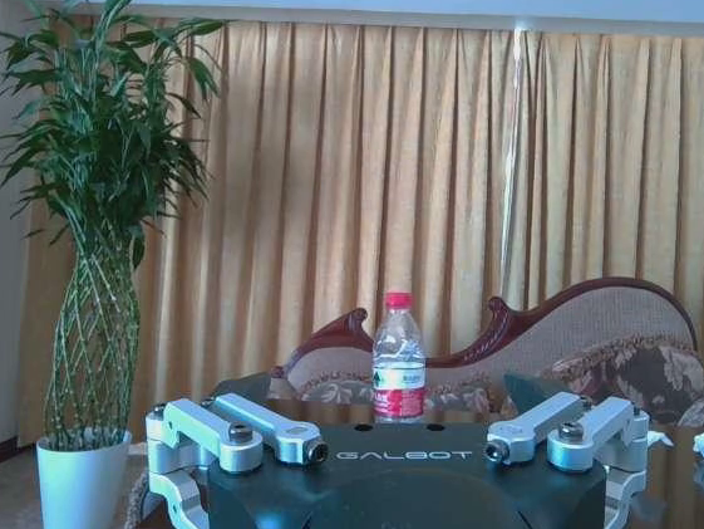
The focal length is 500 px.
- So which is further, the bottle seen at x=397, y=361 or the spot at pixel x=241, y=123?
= spot at pixel x=241, y=123
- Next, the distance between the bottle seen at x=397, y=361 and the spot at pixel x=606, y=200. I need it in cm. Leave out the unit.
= 241
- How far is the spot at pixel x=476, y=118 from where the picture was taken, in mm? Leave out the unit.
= 2559
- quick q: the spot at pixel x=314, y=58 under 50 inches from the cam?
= No.
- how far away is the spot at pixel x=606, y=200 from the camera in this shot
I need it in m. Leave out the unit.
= 2.57
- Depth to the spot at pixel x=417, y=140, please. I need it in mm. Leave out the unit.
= 2566
